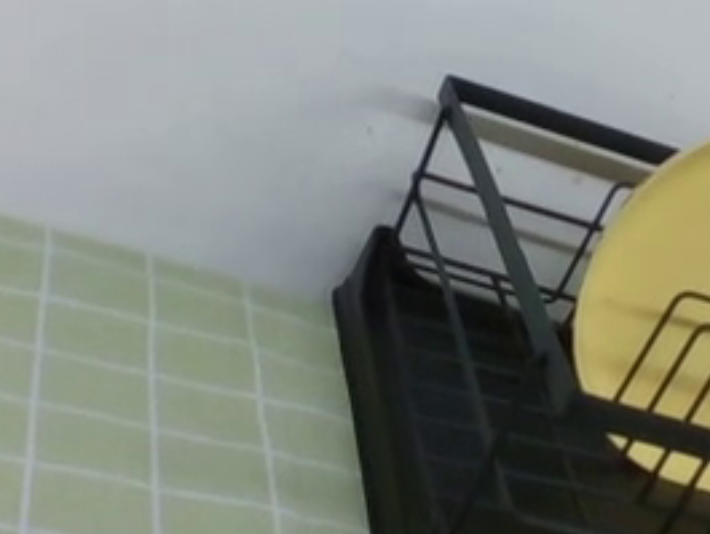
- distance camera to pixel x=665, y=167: 732 millimeters
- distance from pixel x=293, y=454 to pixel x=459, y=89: 212 millimeters
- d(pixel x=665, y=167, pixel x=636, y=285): 58 millimeters
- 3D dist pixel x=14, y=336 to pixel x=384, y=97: 220 millimeters
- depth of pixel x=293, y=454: 722 millimeters
